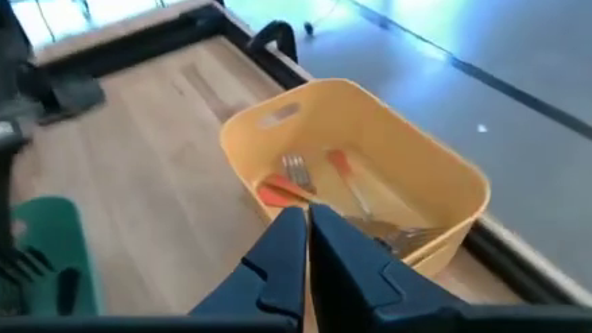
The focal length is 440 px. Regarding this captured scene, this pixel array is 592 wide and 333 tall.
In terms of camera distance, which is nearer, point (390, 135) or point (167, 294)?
point (167, 294)

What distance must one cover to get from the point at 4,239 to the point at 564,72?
232.6 centimetres

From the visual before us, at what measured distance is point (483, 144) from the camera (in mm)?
1749

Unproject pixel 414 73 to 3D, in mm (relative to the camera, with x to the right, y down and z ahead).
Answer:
(567, -451, 2139)

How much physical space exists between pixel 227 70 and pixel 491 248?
1.350ft

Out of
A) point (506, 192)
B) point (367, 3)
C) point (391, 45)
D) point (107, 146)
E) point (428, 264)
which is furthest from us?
point (367, 3)

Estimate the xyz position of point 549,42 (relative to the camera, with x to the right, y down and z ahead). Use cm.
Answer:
(125.8, -62.1, 223.8)

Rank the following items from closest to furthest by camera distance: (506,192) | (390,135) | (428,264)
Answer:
(428,264) < (390,135) < (506,192)

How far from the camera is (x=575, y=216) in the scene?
148.3 cm

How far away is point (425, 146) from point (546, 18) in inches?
99.21

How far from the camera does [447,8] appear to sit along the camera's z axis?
2.587 metres

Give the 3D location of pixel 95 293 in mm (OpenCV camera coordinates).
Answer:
(-166, 104, 352)

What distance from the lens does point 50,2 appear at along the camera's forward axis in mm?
3134

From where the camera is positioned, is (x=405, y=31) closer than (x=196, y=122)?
No

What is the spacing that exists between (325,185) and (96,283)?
229mm

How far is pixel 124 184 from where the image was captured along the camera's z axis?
46.7cm

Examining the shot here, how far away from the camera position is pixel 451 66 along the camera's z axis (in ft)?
7.054

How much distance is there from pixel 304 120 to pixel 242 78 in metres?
0.186

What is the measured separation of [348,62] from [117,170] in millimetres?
1915

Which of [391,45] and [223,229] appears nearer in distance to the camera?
[223,229]

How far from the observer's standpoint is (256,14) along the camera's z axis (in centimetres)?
276.1

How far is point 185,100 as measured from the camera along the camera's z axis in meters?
0.570

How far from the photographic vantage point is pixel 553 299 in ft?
1.076
